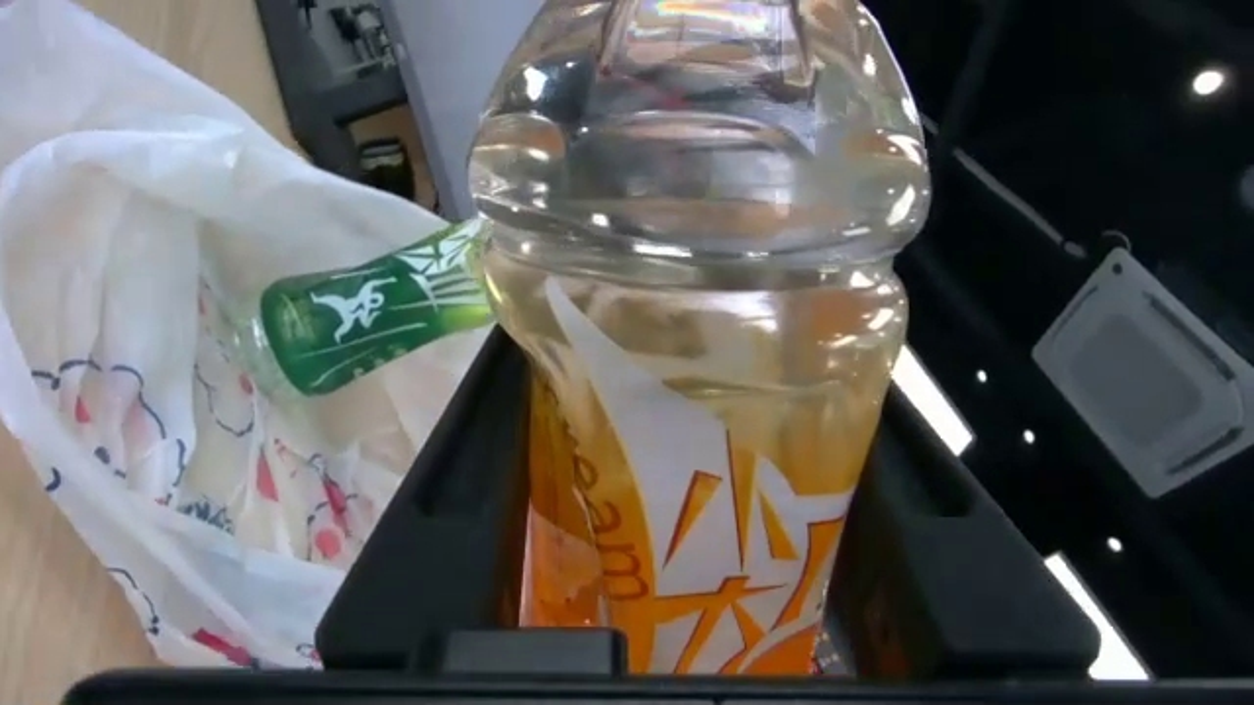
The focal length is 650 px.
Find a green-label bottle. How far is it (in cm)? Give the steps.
Location: (363, 320)
Edge pixels: (361, 267), (391, 360)
Size in pixels = sqrt((391 - 361)^2 + (360 - 267)^2) = 98 px
Physical size: about 5.6 cm
Depth = focal length * physical size / size in pixels = 650 * 5.6 / 98 = 37.1 cm
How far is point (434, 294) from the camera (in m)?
0.363
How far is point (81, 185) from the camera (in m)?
0.230
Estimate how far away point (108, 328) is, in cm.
24.1
